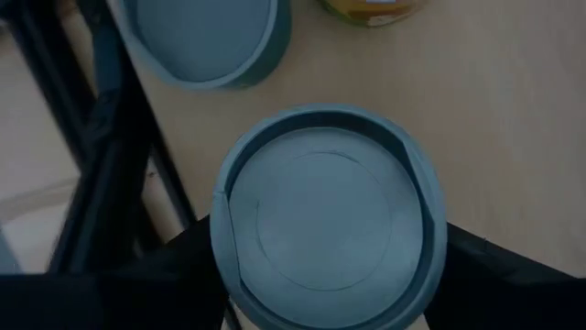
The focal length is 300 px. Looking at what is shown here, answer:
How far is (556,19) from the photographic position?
13.1 cm

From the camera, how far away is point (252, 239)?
0.242 feet

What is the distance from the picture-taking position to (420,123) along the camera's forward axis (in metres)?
0.150

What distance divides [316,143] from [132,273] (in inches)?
1.92

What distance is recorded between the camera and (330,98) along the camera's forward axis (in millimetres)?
154

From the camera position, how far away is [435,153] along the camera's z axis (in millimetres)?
152

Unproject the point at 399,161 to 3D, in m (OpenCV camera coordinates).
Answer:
(0.026, -0.002, 0.074)

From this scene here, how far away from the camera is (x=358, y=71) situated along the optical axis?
0.492 ft

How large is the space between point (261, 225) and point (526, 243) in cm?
15.4

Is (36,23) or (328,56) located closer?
(328,56)

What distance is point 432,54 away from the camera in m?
0.142

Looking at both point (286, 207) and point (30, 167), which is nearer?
point (286, 207)

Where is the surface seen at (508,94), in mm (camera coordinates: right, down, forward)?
(102, -35, 141)

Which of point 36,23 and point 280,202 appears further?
point 36,23

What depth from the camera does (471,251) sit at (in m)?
0.069

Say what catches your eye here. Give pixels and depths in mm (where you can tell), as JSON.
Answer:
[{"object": "grey lid", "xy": [320, 228], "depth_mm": 74}, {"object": "yellowish label", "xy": [372, 9]}, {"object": "dark rail", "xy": [120, 165]}, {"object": "shelf board", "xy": [513, 109], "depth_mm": 142}]

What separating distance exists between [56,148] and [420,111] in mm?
269

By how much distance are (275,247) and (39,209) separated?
0.272m
